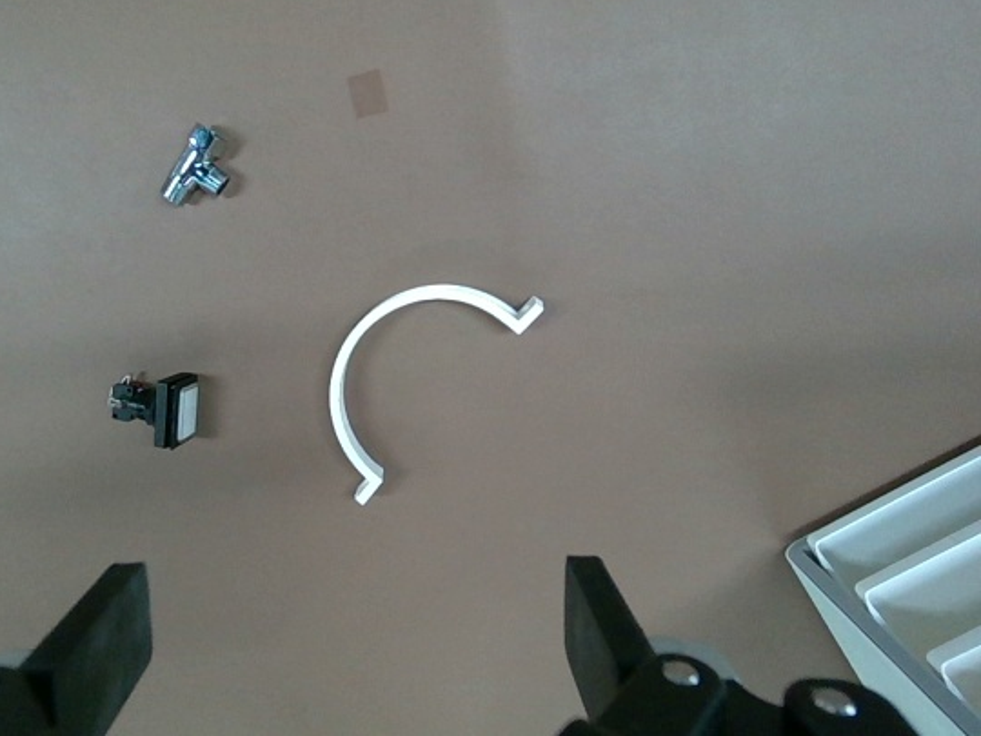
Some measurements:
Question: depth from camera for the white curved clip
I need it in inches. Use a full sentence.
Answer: The range from the camera to the white curved clip is 19.4 inches.

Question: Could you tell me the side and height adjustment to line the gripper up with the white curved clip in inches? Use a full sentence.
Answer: The end effector points straight at the white curved clip after shifting 3.4 inches right and 1.0 inches up.

